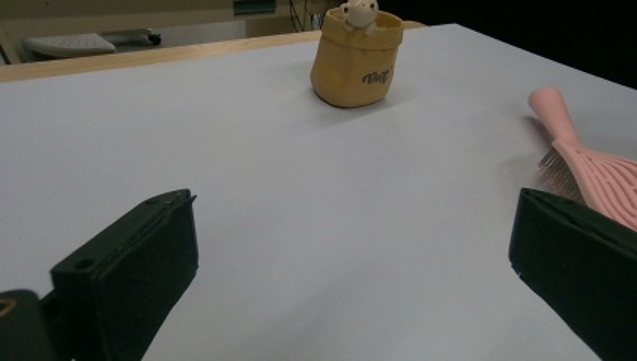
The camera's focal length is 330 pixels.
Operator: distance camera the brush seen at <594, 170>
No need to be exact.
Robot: That's 24 centimeters.
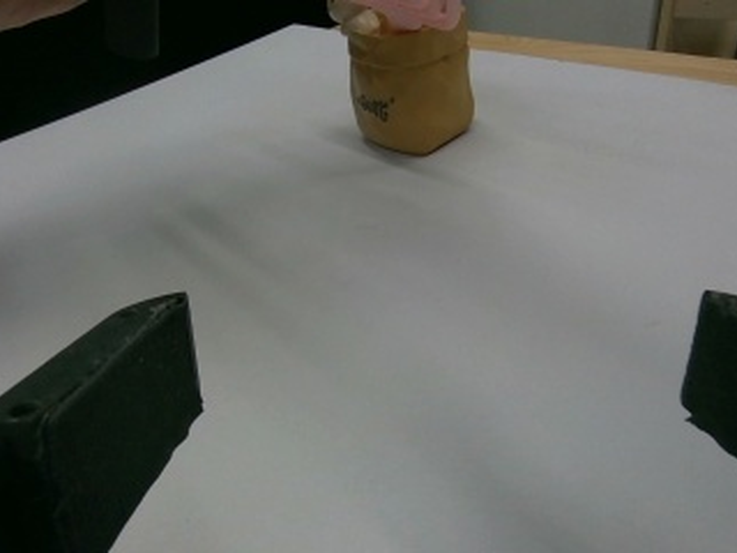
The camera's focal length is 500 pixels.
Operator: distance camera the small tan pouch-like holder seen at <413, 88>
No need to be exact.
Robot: That's 30 centimeters.
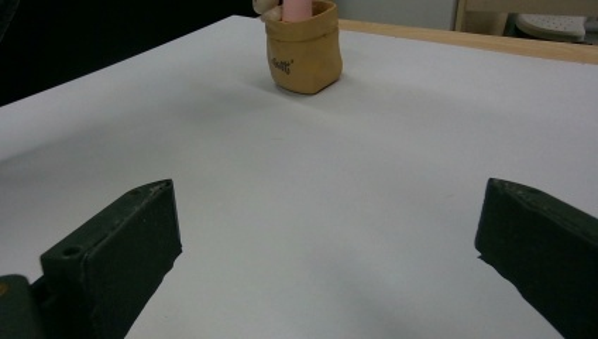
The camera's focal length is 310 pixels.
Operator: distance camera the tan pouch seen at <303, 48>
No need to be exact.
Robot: That's 30 centimeters.
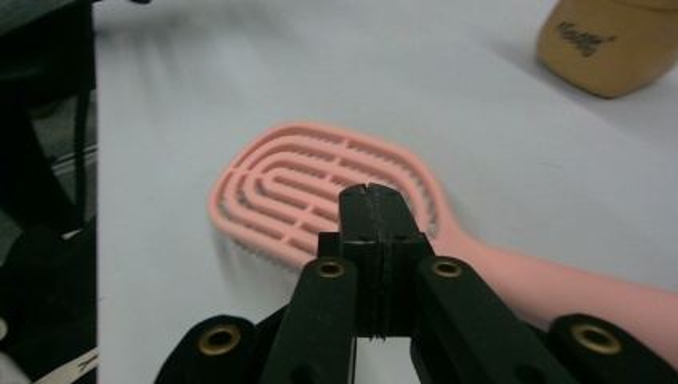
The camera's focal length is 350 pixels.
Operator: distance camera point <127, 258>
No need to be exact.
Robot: That's 18 centimeters.
